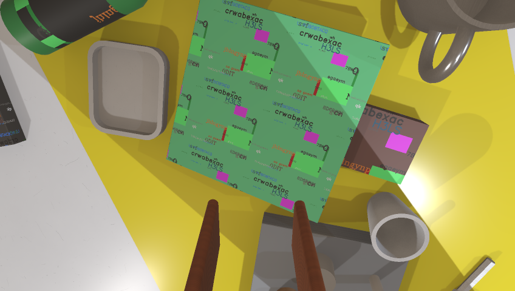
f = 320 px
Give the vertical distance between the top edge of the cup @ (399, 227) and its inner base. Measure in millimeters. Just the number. 51
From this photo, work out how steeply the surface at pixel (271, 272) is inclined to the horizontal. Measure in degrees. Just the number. 0
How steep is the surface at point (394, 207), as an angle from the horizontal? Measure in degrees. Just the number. 83
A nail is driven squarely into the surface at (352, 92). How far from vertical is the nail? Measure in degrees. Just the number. 11
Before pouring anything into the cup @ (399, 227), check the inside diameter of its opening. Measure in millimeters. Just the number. 38
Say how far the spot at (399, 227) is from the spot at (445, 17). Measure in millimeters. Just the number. 185
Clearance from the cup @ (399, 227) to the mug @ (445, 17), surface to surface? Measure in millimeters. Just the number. 102
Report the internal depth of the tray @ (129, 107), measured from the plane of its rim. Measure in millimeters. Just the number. 8
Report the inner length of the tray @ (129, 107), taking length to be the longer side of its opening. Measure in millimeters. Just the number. 77
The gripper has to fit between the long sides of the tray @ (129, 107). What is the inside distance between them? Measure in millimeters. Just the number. 64
